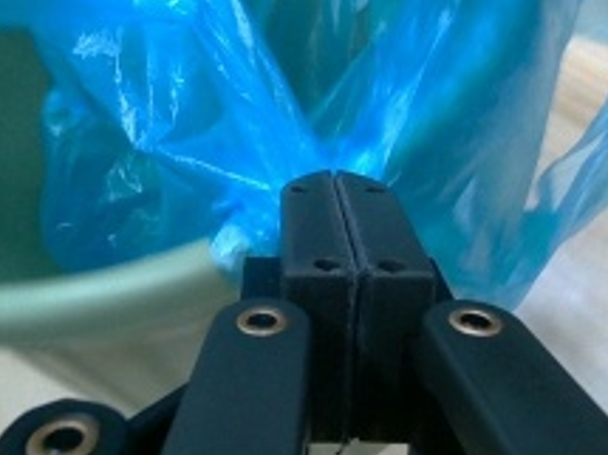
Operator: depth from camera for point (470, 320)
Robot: The depth is 7.5 cm.
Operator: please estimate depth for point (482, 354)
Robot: I'd estimate 6.8 cm.
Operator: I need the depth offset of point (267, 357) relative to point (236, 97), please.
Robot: Looks like -7.9 cm.
